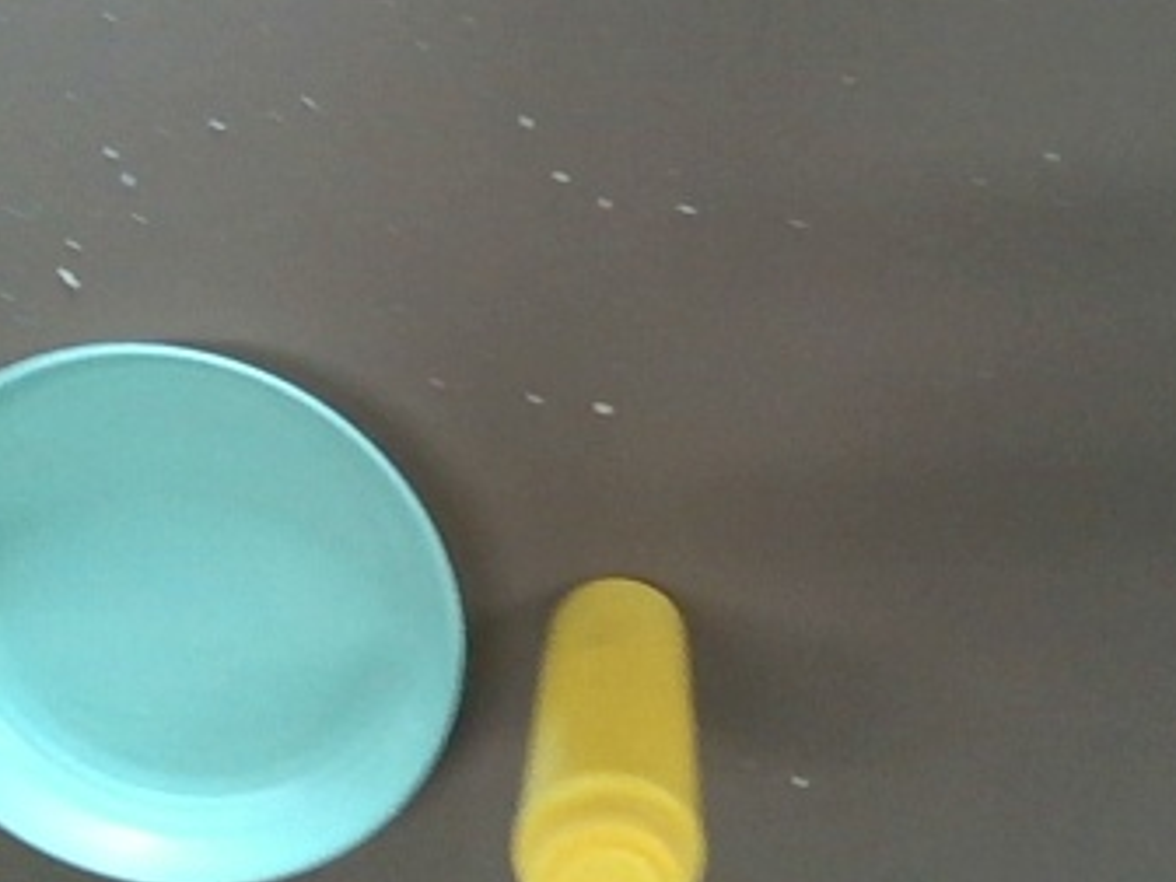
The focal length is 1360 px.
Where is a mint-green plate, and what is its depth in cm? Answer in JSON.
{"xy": [166, 621], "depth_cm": 47.1}
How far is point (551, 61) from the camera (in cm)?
41.8
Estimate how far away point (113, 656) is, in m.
0.475
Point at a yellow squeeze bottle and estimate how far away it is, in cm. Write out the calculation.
Position in the image: (607, 838)
Endpoints: (512, 845), (705, 847)
Span in pixels = √((705 - 512)² + (847 - 845)²) = 193 px
Physical span ≈ 4.9 cm
Distance from the camera = focal length · physical span / span in pixels = 1360 · 4.9 / 193 = 34.5 cm
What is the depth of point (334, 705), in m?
0.479
